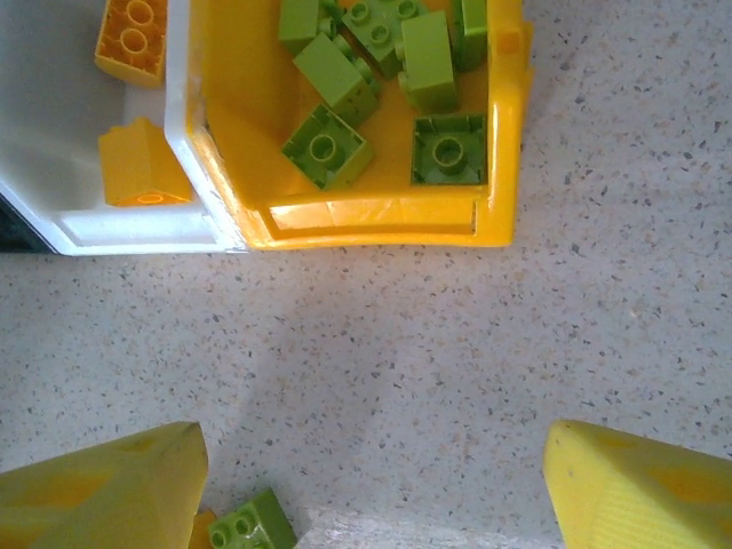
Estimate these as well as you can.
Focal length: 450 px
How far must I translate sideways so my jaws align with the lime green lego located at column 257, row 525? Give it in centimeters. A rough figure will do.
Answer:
6 centimeters to the left, more or less.
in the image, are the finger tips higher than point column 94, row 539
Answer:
Yes.
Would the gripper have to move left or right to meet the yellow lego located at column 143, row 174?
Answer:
Easy: left.
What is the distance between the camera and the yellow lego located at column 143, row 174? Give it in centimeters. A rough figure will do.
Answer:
I'd estimate 23 centimeters.
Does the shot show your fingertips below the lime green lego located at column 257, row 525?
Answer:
No.
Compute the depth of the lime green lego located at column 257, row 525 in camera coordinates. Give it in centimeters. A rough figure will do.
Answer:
That's 22 centimeters.
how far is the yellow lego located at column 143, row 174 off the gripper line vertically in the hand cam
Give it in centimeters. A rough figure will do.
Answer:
I'd say 2 centimeters up.
